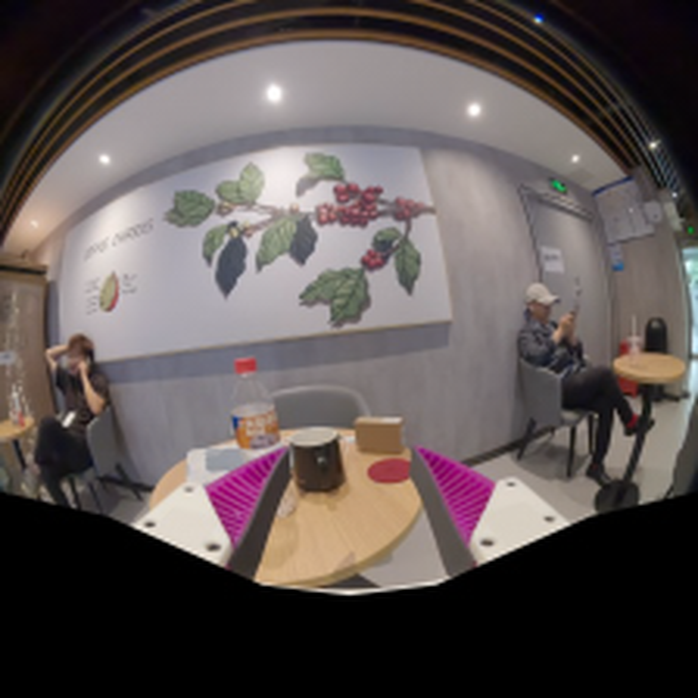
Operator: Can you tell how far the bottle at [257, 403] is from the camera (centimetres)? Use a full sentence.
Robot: The distance from the camera to the bottle at [257, 403] is 38 centimeters.
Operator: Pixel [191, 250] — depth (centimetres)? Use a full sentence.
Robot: The range from the camera to pixel [191, 250] is 132 centimeters.
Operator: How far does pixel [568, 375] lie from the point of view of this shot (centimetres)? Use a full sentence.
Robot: Relative to the camera, pixel [568, 375] sits at a depth of 117 centimeters.
